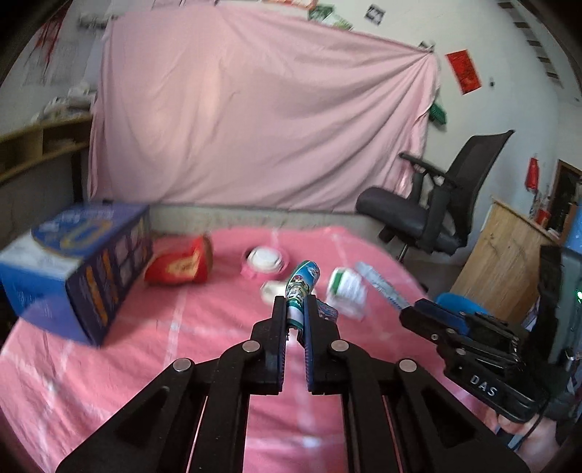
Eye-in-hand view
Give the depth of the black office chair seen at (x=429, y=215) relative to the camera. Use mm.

Around 585 mm.

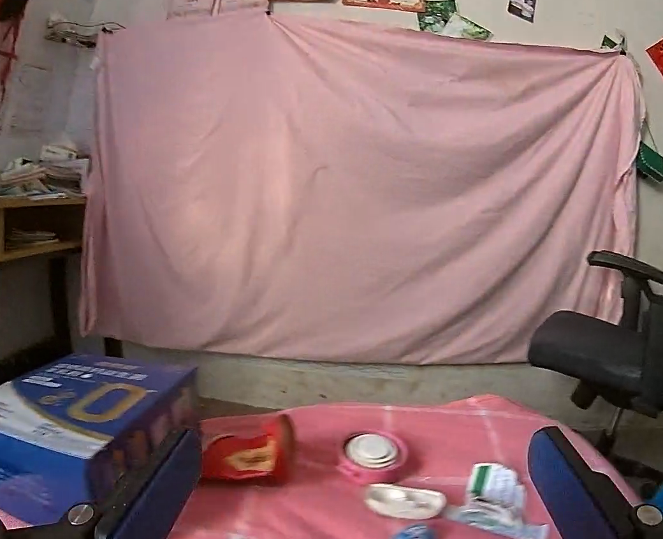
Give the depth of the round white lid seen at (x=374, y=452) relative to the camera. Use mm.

Around 286 mm.

